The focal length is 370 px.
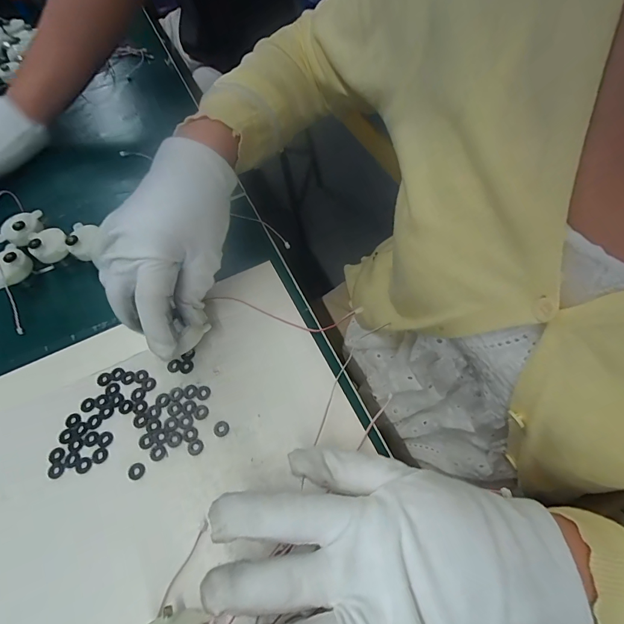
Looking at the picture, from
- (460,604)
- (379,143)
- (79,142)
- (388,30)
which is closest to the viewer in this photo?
(460,604)

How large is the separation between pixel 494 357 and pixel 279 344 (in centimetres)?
15.2

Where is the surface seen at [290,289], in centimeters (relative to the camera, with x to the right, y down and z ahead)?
(-1.8, -2.0, 32.3)

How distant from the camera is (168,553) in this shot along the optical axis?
0.227 m

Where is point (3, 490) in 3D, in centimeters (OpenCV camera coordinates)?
(-20.7, 12.0, 25.1)

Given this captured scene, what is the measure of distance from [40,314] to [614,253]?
1.341 feet

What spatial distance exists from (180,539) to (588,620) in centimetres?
21.3

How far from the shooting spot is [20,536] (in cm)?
23.7

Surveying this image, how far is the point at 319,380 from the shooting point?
273mm

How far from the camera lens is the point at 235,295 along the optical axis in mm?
318

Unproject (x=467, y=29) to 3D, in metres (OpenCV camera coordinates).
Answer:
(0.085, -0.154, 0.203)

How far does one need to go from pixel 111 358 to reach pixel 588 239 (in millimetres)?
326

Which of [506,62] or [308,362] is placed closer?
[506,62]

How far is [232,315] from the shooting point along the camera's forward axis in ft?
1.019

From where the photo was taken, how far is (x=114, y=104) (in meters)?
0.480

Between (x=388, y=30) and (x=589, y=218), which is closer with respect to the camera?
(x=589, y=218)

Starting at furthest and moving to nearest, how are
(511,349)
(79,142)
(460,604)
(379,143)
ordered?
1. (379,143)
2. (79,142)
3. (511,349)
4. (460,604)

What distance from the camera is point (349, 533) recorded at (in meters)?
0.185

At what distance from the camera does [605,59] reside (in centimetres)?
15.8

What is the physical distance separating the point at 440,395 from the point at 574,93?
250 mm

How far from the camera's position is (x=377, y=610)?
0.168 m

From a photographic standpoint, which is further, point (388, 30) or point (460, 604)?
point (388, 30)

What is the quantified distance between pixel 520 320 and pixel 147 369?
26.2 centimetres
